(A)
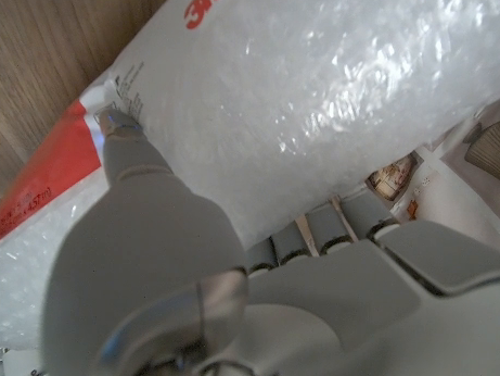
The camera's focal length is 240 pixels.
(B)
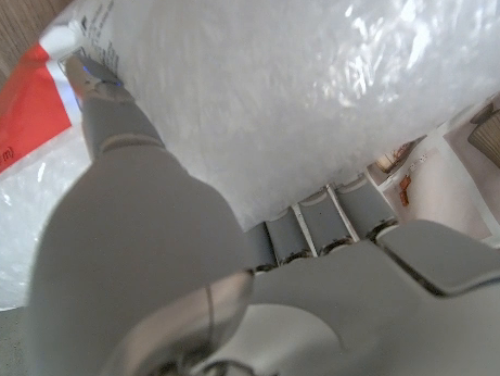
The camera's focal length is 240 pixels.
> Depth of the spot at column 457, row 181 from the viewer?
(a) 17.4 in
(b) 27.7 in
(a) 17.4 in
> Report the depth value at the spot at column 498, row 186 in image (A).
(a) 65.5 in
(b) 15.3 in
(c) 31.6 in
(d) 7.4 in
(b) 15.3 in
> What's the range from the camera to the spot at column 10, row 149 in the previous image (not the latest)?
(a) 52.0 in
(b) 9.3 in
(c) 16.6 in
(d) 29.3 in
(b) 9.3 in
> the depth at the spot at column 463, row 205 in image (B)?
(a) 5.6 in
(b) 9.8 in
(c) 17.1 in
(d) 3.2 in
(c) 17.1 in
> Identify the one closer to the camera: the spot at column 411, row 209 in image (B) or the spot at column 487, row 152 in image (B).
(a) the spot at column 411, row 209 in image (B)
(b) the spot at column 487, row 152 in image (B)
(b) the spot at column 487, row 152 in image (B)
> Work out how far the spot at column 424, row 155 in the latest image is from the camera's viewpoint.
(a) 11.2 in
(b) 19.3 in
(b) 19.3 in
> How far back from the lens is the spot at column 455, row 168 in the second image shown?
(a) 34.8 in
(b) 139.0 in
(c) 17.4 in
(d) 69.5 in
(c) 17.4 in
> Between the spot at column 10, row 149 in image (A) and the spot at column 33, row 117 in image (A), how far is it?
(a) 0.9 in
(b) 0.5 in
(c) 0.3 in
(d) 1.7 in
(d) 1.7 in
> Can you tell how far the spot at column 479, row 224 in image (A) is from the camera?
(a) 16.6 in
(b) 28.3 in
(a) 16.6 in
